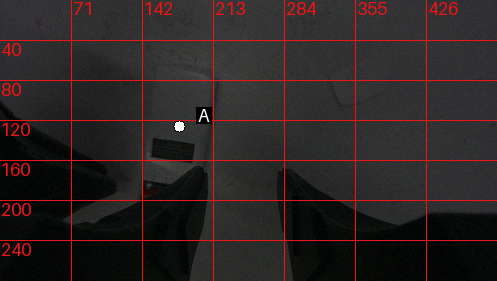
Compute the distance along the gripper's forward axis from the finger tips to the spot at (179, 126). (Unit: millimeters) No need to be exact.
69 millimeters

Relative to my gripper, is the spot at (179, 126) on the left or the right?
left

